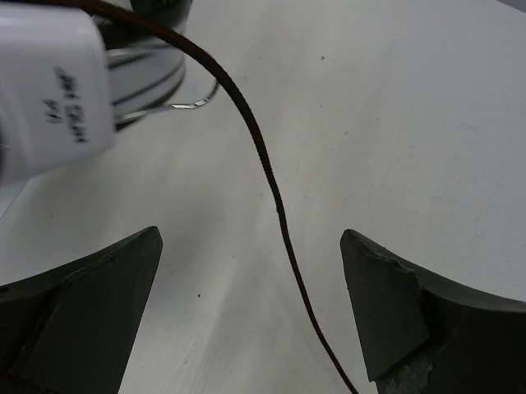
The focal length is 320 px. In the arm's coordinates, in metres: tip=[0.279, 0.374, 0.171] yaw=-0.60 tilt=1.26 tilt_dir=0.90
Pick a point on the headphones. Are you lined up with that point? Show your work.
Headphones: pixel (49, 90)
Where the gripper would land if lowered vertically: (222, 278)
Offset right in the image ~ -0.066 m
Offset up in the image ~ 0.022 m
Image right, in the arm's axes = (cos(yaw), sin(yaw)) = (cos(-0.60), sin(-0.60)) = (0.825, -0.565)
Image up, in the arm's axes = (-sin(yaw), cos(yaw)) = (0.565, 0.825)
Move = offset right * image right + offset up * image up = -0.066 * (0.825, -0.565) + 0.022 * (0.565, 0.825) = (-0.042, 0.055) m
Goal = tip + move = (0.279, 0.374) + (-0.042, 0.055) = (0.237, 0.429) m
Length of the move = sqrt((-0.042)**2 + 0.055**2) = 0.069 m
Lined up (within 0.02 m)? 0.069 >= 0.02, so no
